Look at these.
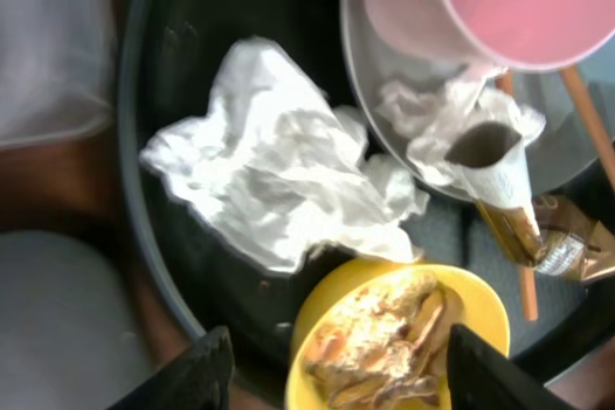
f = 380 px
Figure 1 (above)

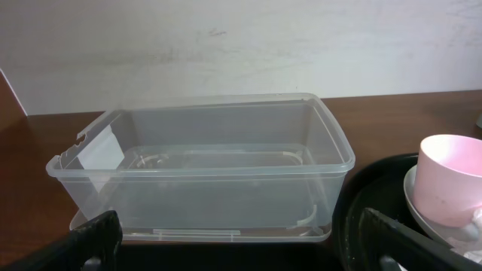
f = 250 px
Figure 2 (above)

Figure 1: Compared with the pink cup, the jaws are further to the left in the image.
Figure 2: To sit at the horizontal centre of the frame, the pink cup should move left.
